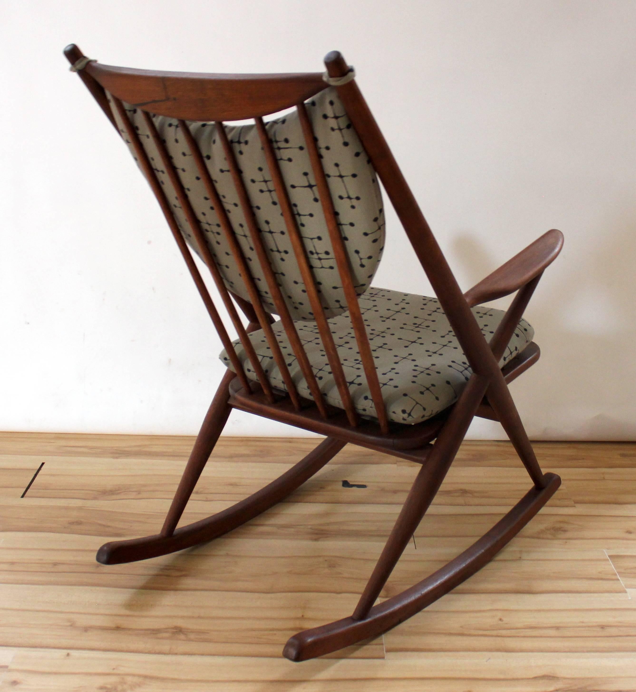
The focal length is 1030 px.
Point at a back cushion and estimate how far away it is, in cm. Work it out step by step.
Pixel: (266, 206)
Edge pixels: (113, 108), (381, 256)
Size in pixels = sqrt((381 - 113)^2 + (256 - 108)^2) = 306 px
Physical size: about 47.4 cm
Depth = focal length * physical size / size in pixels = 1030 * 47.4 / 306 = 159.5 cm
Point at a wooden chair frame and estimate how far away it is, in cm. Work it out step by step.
Pixel: (318, 414)
Edge pixels: (210, 74), (438, 597)
Size in pixels = sqrt((438 - 210)^2 + (597 - 74)^2) = 571 px
Physical size: about 100.1 cm
Depth = focal length * physical size / size in pixels = 1030 * 100.1 / 571 = 180.6 cm
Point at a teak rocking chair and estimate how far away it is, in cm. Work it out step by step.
Pixel: (322, 302)
Edge pixels: (210, 74), (459, 580)
Size in pixels = sqrt((459 - 210)^2 + (580 - 74)^2) = 564 px
Physical size: about 96.0 cm
Depth = focal length * physical size / size in pixels = 1030 * 96.0 / 564 = 175.3 cm
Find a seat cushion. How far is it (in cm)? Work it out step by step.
Pixel: (397, 353)
Edge pixels: (225, 362), (530, 340)
Size in pixels = sqrt((530 - 225)^2 + (362 - 340)^2) = 306 px
Physical size: about 57.0 cm
Depth = focal length * physical size / size in pixels = 1030 * 57.0 / 306 = 191.9 cm
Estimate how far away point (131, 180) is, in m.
2.486
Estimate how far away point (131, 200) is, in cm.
250.4
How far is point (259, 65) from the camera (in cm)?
236.1
